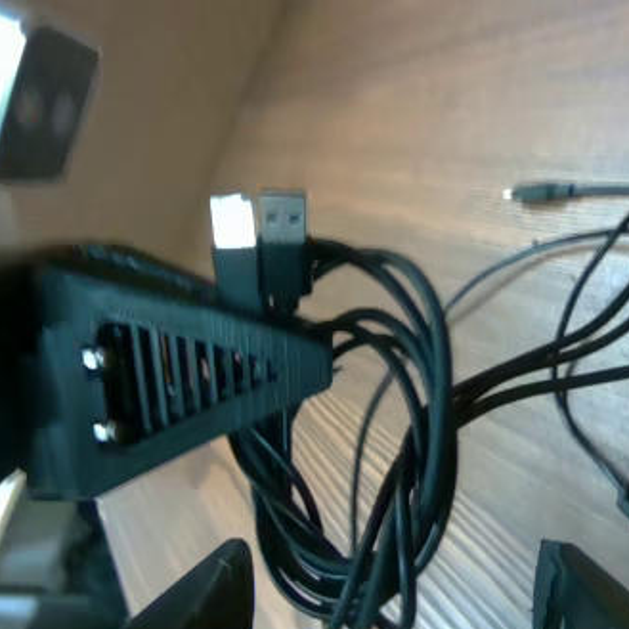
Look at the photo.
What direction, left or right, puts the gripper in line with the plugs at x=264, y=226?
Left
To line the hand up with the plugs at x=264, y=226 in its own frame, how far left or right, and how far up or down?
Left: 0.038 m, up: 0.030 m
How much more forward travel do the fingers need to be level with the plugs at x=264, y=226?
0.093 m
